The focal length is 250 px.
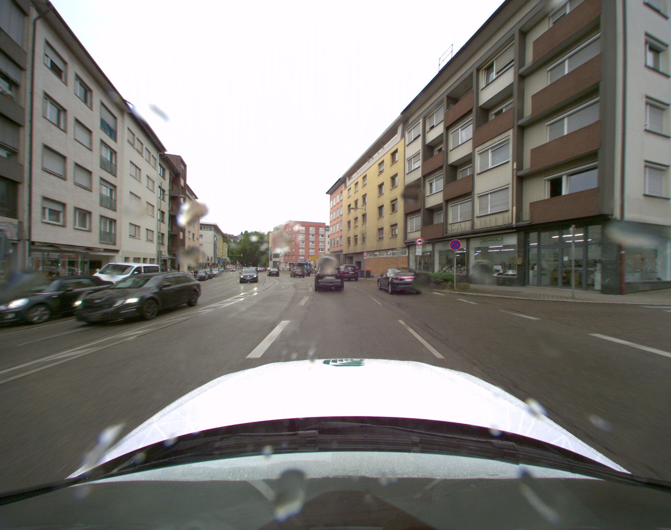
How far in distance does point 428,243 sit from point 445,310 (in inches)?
622

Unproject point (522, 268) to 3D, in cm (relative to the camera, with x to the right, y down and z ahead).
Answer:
(1070, 30, 1473)

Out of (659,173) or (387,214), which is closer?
(659,173)

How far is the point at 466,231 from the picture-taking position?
58.6 feet

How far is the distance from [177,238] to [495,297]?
42.5m

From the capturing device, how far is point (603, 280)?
1123cm

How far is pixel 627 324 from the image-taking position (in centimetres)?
598

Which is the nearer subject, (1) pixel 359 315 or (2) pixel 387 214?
(1) pixel 359 315

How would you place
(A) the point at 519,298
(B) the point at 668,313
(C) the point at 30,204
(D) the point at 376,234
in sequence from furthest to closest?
(D) the point at 376,234 > (C) the point at 30,204 > (A) the point at 519,298 > (B) the point at 668,313

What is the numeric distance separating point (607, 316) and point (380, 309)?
6.13m

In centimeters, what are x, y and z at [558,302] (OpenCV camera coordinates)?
(808, 144, 930)

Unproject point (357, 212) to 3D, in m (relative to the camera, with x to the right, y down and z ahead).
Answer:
(2.69, -7.78, 38.92)

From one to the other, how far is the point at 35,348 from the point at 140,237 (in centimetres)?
2648

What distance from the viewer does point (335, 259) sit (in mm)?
51975

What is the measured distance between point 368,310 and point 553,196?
11725mm

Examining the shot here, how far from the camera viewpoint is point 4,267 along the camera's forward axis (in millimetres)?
12546

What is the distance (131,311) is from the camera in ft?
24.1

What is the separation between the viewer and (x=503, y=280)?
15883 millimetres

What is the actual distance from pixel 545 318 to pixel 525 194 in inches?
427

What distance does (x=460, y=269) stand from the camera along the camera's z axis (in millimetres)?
19755

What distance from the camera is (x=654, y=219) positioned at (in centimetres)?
1173

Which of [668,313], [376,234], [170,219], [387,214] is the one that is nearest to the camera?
[668,313]

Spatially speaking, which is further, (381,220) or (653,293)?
(381,220)
